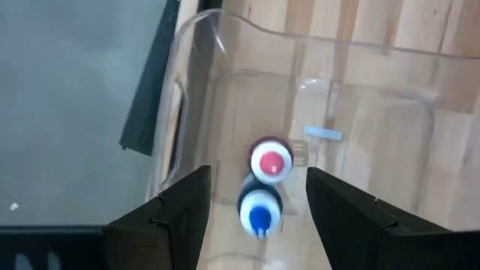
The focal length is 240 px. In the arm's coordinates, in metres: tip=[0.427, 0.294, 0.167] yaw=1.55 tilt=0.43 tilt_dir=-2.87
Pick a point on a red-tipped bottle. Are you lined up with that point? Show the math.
Red-tipped bottle: pixel (271, 162)
Going straight down, the gripper lands at: (267, 170)
Offset right in the image ≈ 0.003 m
Offset up in the image ≈ 0.006 m
Image right, in the arm's axes = (cos(yaw), sin(yaw)) = (cos(1.55), sin(1.55)) = (0.021, 1.000)
Image up, in the arm's axes = (-sin(yaw), cos(yaw)) = (-1.000, 0.021)
Move = offset right × image right + offset up × image up = 0.003 × (0.021, 1.000) + 0.006 × (-1.000, 0.021) = (-0.006, 0.003) m
Goal = tip + move = (0.427, 0.294) + (-0.006, 0.003) = (0.421, 0.297) m
Distance to move = √((-0.006)² + 0.003²) = 0.007 m
Lined up (within 0.02 m)? 0.007 < 0.02, so yes
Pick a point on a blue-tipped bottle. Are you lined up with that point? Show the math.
Blue-tipped bottle: pixel (258, 210)
Going straight down, the gripper lands at: (267, 170)
Offset right in the image ≈ -0.005 m
Offset up in the image ≈ -0.025 m
Image right, in the arm's axes = (cos(yaw), sin(yaw)) = (cos(1.55), sin(1.55)) = (0.021, 1.000)
Image up, in the arm's axes = (-sin(yaw), cos(yaw)) = (-1.000, 0.021)
Move = offset right × image right + offset up × image up = -0.005 × (0.021, 1.000) + (-0.025) × (-1.000, 0.021) = (0.025, -0.006) m
Goal = tip + move = (0.427, 0.294) + (0.025, -0.006) = (0.452, 0.288) m
Distance to move = √(0.025² + (-0.006)²) = 0.026 m
Lined up (within 0.02 m)? 0.026 ≥ 0.02, so no
